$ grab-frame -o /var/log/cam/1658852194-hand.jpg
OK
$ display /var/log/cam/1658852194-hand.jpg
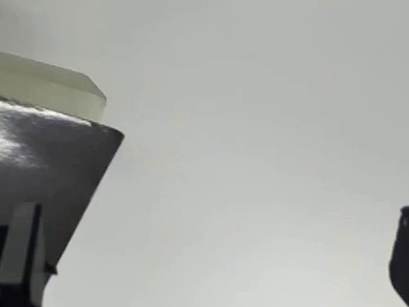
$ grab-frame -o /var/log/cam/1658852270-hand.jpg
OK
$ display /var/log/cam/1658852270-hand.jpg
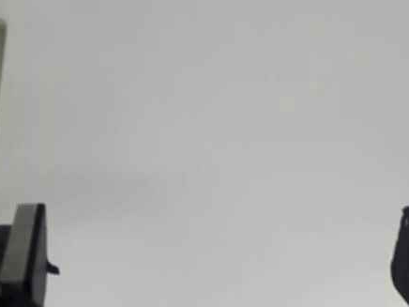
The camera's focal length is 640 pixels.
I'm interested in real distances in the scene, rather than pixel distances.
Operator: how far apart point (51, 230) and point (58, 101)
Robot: 5.0 centimeters
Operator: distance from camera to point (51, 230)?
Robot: 23.9 centimeters
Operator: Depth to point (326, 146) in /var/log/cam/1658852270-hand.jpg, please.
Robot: 26.8 centimeters
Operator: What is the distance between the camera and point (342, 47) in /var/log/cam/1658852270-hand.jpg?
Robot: 25.9 centimeters
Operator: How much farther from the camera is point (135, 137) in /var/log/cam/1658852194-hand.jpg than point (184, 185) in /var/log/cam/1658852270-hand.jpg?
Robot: 14.0 centimeters
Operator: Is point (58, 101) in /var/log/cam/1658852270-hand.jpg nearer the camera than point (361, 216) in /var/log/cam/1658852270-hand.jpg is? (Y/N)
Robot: Y
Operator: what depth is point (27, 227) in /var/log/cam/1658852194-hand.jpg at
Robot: 13.7 centimeters
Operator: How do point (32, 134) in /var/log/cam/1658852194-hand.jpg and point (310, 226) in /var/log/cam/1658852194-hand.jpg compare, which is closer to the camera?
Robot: point (32, 134) in /var/log/cam/1658852194-hand.jpg
